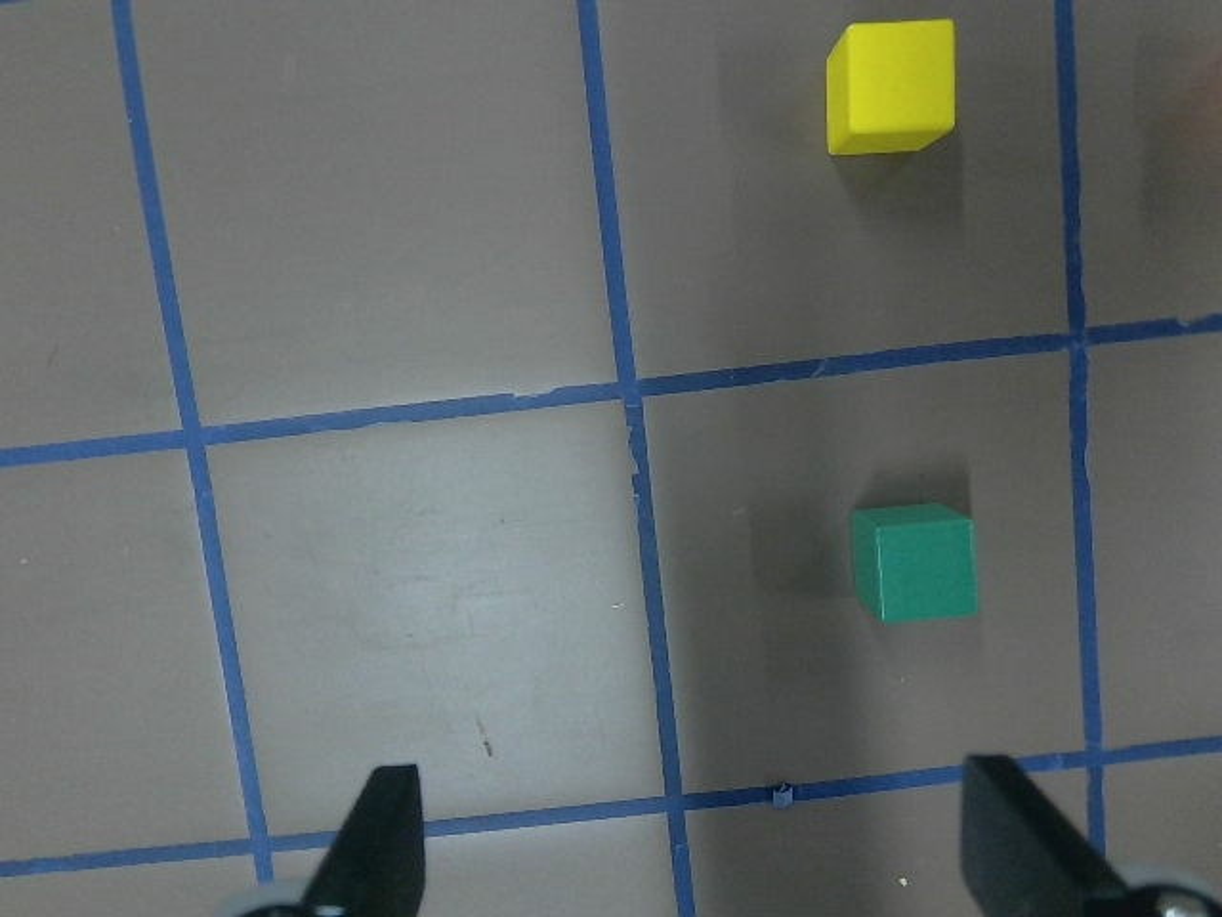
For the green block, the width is 2.4 inches.
